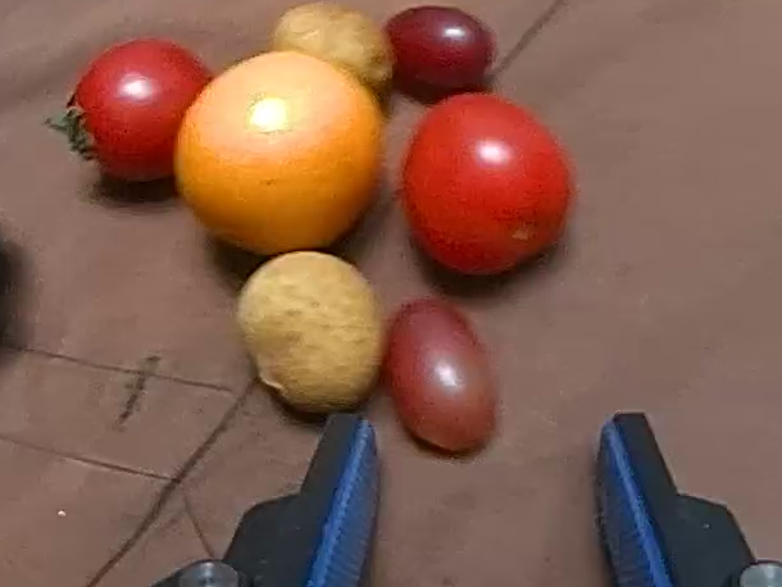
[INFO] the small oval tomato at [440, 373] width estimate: 1.8 cm.
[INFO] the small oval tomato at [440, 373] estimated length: 2.7 cm.
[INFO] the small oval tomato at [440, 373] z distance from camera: 12.6 cm.
